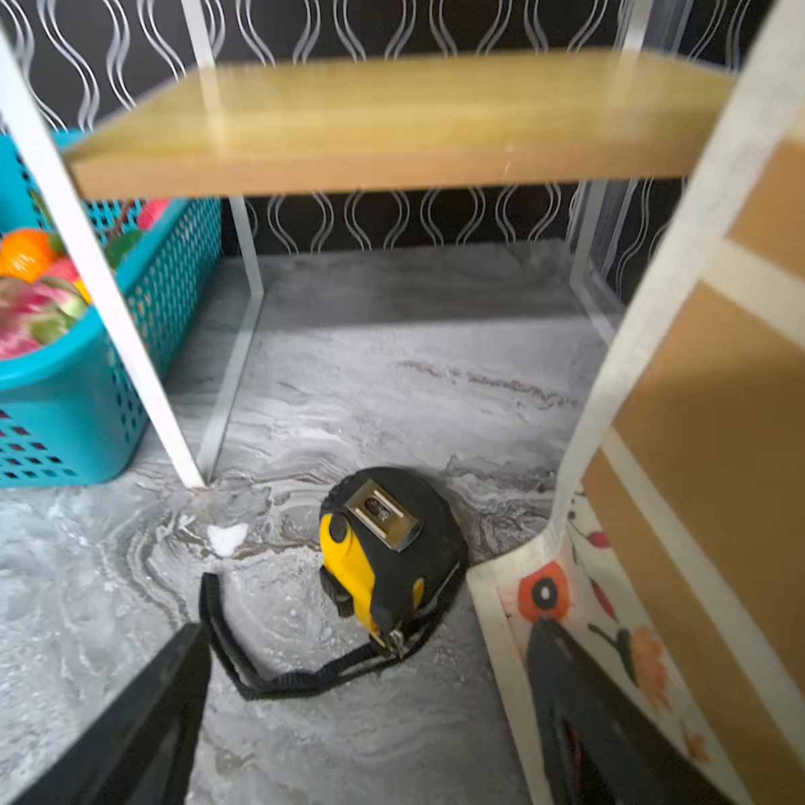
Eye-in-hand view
> Please estimate how far the yellow-and-black tape measure at pixel 387,551 lies ahead of the gripper tips along its pointing axis.
8.0 centimeters
> pointing line of jaws within 3 centimeters of the yellow-and-black tape measure at pixel 387,551
Yes or no?
no
